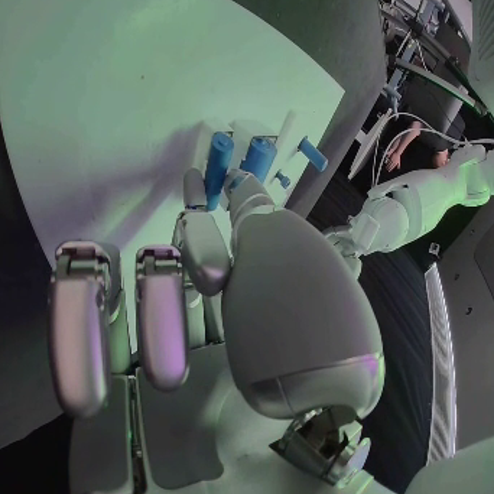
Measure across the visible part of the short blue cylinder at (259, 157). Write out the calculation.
Actual span ≈ 2.1 cm
Opposite edges: (247, 152), (271, 163)
Apparent span = √((271 − 247)² + (163 − 152)²) = 26 px
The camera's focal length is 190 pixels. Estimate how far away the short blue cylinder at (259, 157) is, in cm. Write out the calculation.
Distance from the camera = focal length × actual span ÷ apparent span = 190 × 2.1 ÷ 26 = 15.3 cm
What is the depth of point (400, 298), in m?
1.589
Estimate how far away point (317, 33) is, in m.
0.144
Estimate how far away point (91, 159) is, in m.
0.082
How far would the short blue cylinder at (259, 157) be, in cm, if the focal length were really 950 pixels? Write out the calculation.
Distance from the camera = focal length × actual span ÷ apparent span = 950 × 2.1 ÷ 26 = 76.7 cm
